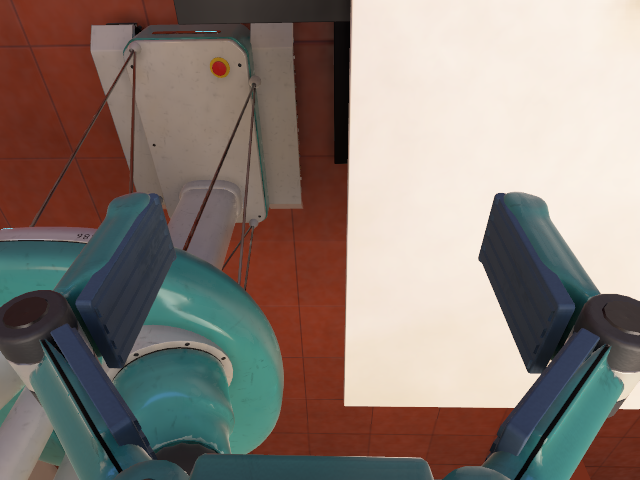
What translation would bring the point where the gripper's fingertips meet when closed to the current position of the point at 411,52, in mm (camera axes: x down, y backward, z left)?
(-197, -346, -97)

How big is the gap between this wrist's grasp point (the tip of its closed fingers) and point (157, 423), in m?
0.421

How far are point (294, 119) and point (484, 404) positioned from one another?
825 mm

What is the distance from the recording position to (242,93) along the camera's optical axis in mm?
1098

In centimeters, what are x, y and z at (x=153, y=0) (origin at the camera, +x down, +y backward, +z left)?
(-62.7, -117.2, 43.6)

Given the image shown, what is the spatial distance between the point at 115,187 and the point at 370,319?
3.794 feet

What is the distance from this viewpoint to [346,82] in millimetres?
1243

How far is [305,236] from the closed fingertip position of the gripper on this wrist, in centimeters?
151.5

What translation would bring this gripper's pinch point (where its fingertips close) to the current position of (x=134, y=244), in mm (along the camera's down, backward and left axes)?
(6, 21, 49)

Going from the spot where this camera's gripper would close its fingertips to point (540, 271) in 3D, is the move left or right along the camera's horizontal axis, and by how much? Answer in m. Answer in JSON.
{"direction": "right", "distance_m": 0.048}

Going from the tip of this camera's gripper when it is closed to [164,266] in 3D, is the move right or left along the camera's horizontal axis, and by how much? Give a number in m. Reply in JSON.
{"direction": "left", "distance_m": 0.048}

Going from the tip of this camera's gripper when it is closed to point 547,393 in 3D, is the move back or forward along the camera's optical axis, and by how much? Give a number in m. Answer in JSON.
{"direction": "back", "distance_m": 0.059}

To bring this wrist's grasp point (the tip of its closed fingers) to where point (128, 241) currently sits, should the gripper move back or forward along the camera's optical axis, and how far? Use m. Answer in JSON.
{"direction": "back", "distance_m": 0.023}

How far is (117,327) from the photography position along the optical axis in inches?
4.24

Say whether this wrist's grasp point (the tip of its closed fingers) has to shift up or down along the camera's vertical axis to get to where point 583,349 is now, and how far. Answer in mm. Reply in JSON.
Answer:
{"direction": "down", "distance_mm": 25}

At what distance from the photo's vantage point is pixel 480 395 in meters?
0.882

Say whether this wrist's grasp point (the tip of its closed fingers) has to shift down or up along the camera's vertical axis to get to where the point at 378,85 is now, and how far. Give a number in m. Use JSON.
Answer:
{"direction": "up", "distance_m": 0.170}

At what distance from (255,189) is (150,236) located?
1162mm

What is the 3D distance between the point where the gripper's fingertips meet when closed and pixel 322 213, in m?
1.450

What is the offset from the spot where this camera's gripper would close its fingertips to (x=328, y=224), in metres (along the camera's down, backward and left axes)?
(-0.051, -1.477, -0.029)
